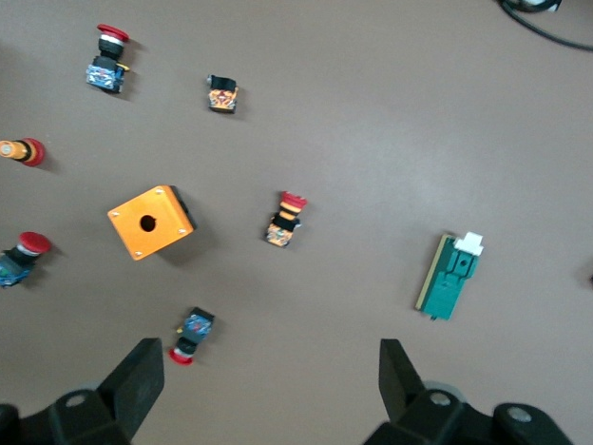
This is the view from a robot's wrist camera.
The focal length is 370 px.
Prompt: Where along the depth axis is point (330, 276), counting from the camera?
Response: 55.5 cm

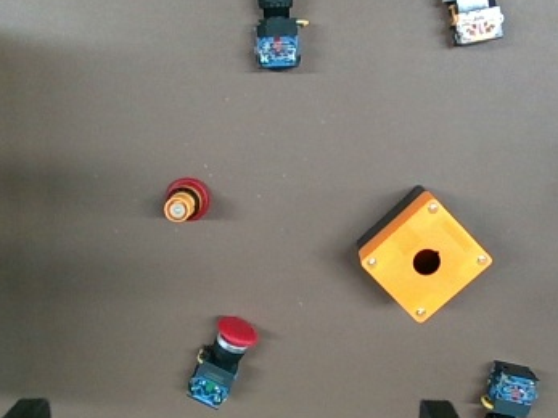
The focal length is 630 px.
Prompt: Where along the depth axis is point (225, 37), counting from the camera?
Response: 52.0 cm

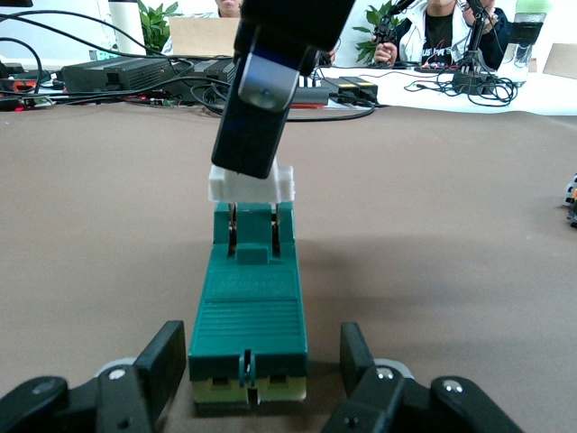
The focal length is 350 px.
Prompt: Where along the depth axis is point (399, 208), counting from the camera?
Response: 28.6 cm

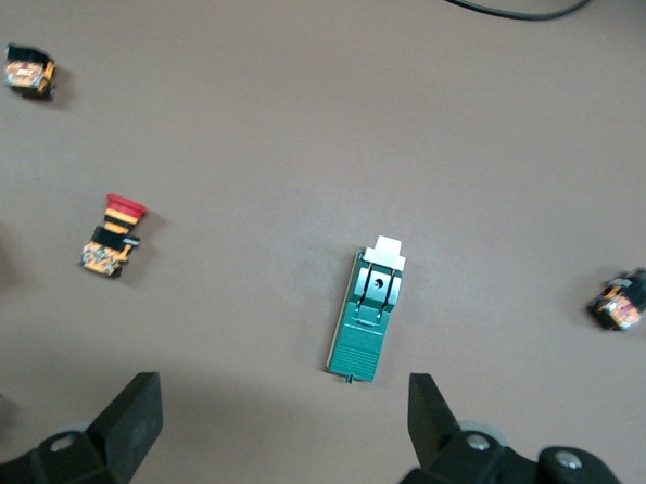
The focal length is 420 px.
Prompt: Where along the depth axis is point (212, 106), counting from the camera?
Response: 45.0 cm

